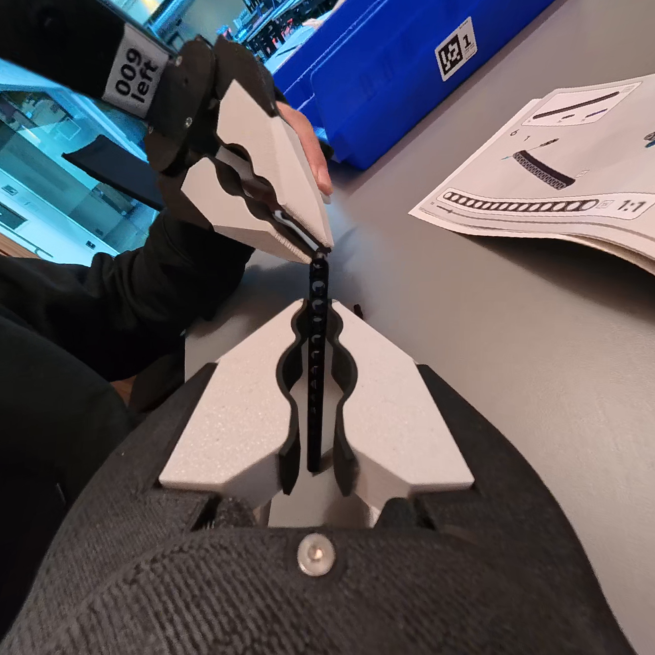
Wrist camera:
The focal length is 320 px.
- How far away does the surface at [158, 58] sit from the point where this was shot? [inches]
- Around 7.2 inches.
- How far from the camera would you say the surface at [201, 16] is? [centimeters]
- Around 496.0 centimeters.
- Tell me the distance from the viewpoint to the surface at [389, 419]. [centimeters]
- Around 7.7 centimeters.
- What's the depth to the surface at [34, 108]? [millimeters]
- Around 4345 millimeters.
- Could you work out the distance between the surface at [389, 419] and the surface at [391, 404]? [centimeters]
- Around 0.5 centimeters.
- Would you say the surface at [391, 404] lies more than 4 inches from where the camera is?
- No.
